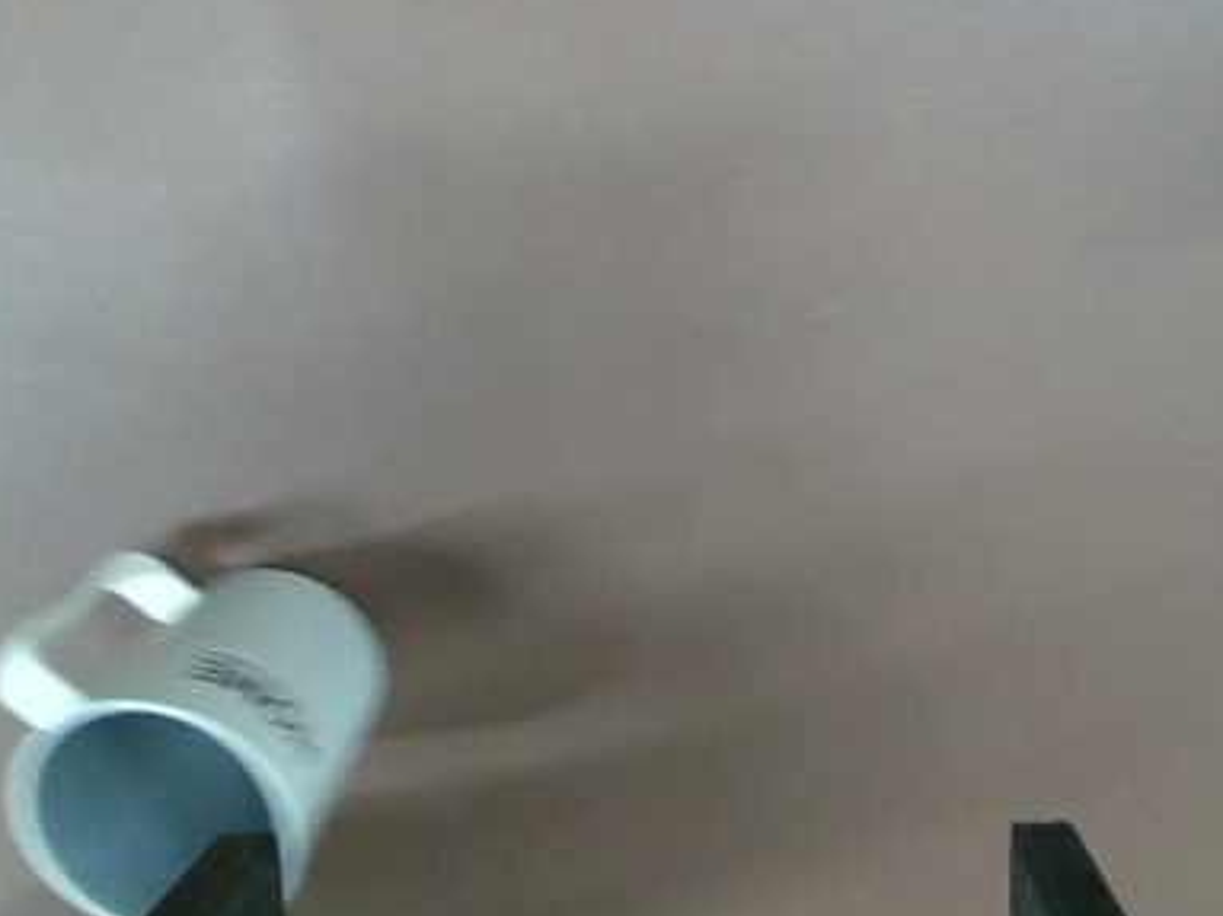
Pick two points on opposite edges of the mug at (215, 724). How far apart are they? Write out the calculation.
True size ≈ 12.3 cm
Endpoints: (10, 758), (385, 697)
Size in the image = √((385 − 10)² + (758 − 697)²) = 380 px
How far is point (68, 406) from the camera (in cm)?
42.9
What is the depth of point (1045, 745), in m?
0.46
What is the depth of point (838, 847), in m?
0.48
